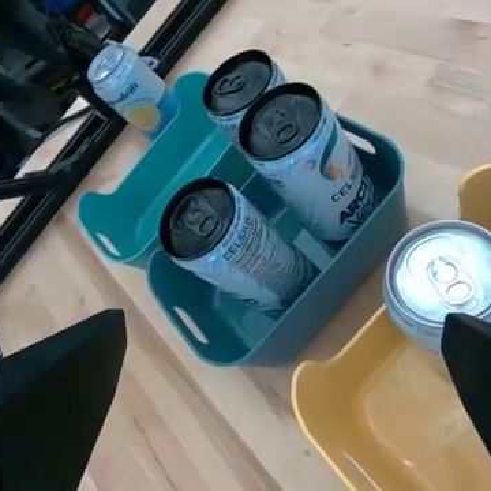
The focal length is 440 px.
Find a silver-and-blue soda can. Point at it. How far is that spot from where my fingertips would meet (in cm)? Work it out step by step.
Where the fingertips would meet: at (286, 323), depth: about 10.9 cm
Silver-and-blue soda can: at (128, 86), depth: about 49.8 cm
Forward = object depth - fingertip depth = 49.8 - 10.9 = 38.9 cm
Right of the fingertips: about -14.0 cm
Down from the fingertips: about -20.1 cm
Straight-line distance = sqrt(forward^2 + right^2 + down^2) = sqrt(38.9^2 + (-14.0)^2 + (-20.1)^2) = 46.0 cm
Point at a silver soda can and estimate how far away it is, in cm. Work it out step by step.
Location: (222, 243)
Edges: (205, 278), (263, 217)
Apparent size = sqrt((263 - 205)^2 + (278 - 217)^2) = 84 px
Physical size: about 5.1 cm
Distance from the camera = focal length * physical size / apparent size = 440 * 5.1 / 84 = 26.7 cm
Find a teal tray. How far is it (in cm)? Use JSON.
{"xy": [190, 154], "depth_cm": 52.8}
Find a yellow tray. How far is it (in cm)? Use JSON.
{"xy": [386, 424], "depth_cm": 30.4}
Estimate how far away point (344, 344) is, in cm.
34.9
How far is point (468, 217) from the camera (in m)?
0.289
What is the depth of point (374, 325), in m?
0.288
